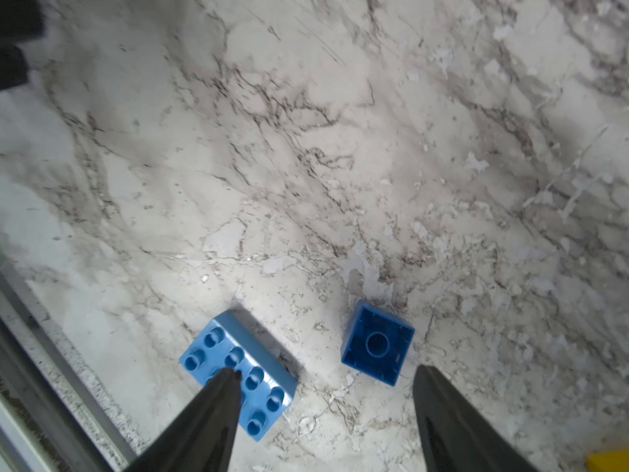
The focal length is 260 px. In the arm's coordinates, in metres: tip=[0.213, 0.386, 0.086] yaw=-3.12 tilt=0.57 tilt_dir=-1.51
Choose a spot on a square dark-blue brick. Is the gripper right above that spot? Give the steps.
Square dark-blue brick: at (377, 343)
Spot straight below the gripper: (324, 333)
Error right in the picture ≈ 0.030 m
Error up in the picture ≈ -0.001 m
Picture right, in the arm's axes = (cos(yaw), sin(yaw)) = (cos(-3.12), sin(-3.12)) = (-1.000, -0.022)
Picture up, in the arm's axes = (-sin(yaw), cos(yaw)) = (0.022, -1.000)
Move = error right × picture right + error up × picture up = 0.030 × (-1.000, -0.022) + (-0.001) × (0.022, -1.000) = (-0.030, 0.000) m
New position = tip + move = (0.213, 0.386) + (-0.030, 0.000) = (0.183, 0.386) m
Distance to move = √((-0.030)² + 0.000²) = 0.030 m
Lined up (within 0.02 m)? 0.030 ≥ 0.02, so no
